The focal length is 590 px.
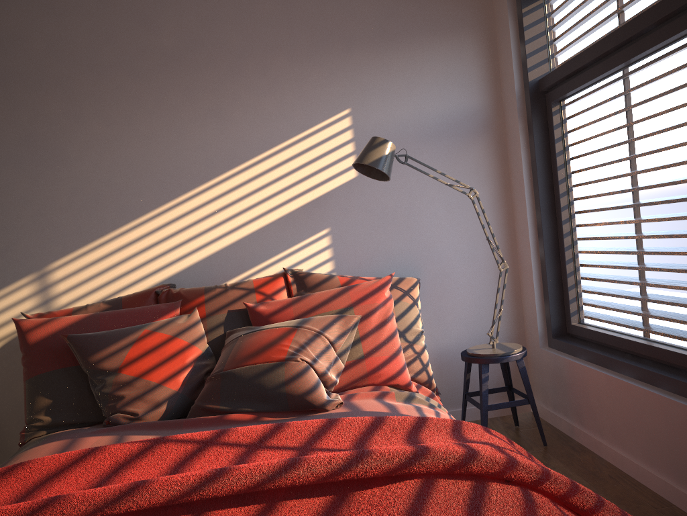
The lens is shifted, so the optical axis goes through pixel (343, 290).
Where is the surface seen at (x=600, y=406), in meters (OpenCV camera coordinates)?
(1.18, 0.53, 2.74)

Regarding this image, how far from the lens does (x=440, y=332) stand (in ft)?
11.3

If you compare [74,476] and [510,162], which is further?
[510,162]

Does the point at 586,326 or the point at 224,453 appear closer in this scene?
the point at 224,453

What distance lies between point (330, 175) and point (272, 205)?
0.37 metres

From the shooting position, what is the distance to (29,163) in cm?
315

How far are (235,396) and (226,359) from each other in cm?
20

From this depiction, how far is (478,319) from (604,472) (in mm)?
1132

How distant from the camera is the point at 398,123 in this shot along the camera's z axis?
3.34 metres

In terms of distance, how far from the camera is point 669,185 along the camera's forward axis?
2.33 m

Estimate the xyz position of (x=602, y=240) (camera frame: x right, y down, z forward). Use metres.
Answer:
(1.25, -0.24, 2.86)

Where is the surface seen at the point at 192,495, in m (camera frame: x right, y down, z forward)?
(-0.34, 0.47, 1.36)

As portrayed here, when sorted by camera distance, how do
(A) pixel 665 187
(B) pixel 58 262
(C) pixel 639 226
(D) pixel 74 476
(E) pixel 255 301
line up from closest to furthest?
(D) pixel 74 476 → (A) pixel 665 187 → (C) pixel 639 226 → (E) pixel 255 301 → (B) pixel 58 262

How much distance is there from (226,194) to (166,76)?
0.70 meters

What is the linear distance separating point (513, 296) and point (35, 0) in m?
3.06

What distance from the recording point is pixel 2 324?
3.20m

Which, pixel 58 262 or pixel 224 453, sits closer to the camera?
pixel 224 453

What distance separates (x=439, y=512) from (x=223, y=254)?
89.3 inches

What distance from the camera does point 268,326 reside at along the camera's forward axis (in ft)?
8.43

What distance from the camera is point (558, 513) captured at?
4.47ft

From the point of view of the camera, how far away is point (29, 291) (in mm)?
3201

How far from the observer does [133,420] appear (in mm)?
2335

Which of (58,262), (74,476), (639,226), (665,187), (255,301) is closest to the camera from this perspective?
(74,476)
